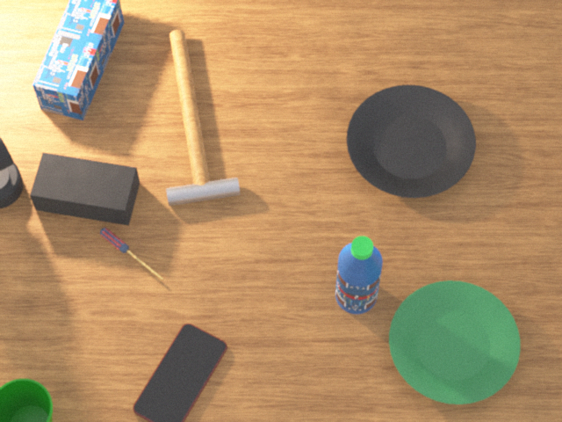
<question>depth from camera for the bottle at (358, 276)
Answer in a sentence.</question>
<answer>The bottle at (358, 276) sits 1.81 m from the camera.</answer>
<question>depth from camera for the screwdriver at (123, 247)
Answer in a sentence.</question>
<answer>The screwdriver at (123, 247) sits 1.96 m from the camera.</answer>
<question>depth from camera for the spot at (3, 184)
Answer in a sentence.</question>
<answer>The spot at (3, 184) sits 1.98 m from the camera.</answer>
